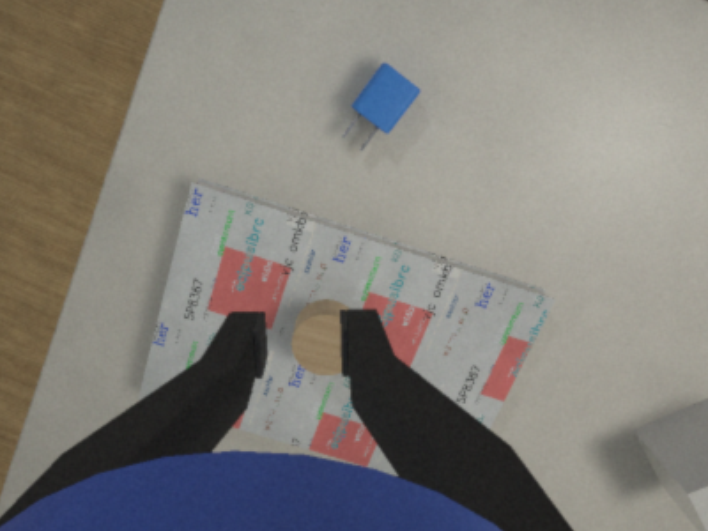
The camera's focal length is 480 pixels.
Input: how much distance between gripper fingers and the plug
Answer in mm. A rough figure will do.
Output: 152 mm.
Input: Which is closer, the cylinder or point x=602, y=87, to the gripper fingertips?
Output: The cylinder.
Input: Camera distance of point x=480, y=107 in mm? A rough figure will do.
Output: 275 mm.
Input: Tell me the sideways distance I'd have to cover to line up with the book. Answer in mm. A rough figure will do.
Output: 23 mm to the right.
